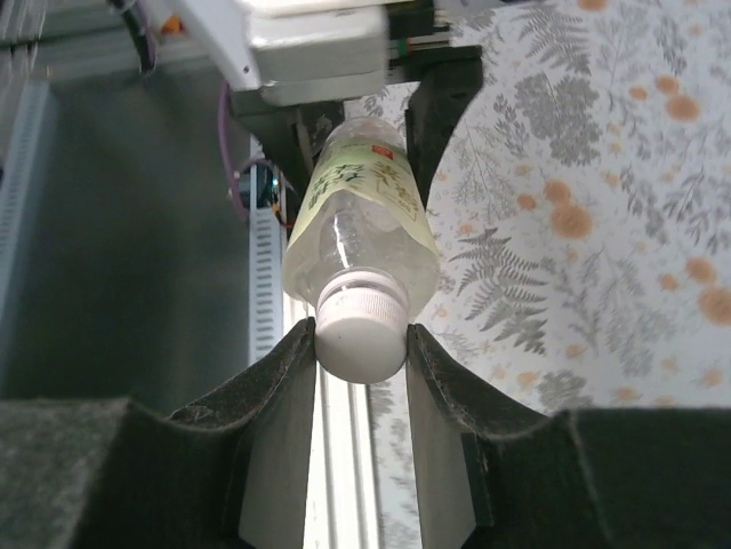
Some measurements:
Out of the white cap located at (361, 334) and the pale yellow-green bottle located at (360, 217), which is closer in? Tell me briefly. The white cap is nearer the lens.
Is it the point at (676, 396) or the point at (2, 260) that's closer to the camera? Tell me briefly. Going with the point at (676, 396).
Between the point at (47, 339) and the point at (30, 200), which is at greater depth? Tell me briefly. It would be the point at (30, 200).
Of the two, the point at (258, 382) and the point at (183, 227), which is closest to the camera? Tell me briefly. The point at (258, 382) is nearer the lens.
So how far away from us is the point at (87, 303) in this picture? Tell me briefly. Somewhere near 0.564 m.
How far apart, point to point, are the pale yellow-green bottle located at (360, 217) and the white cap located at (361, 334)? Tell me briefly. Around 0.047 m, point to point.
